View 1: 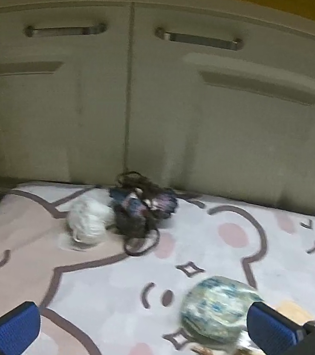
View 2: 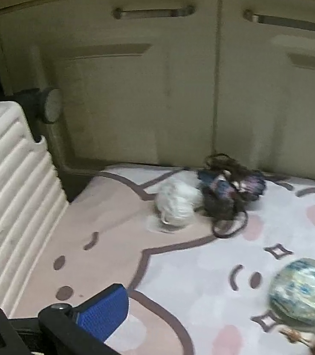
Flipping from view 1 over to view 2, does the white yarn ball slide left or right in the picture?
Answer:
right
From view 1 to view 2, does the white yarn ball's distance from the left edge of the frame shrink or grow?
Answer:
grow
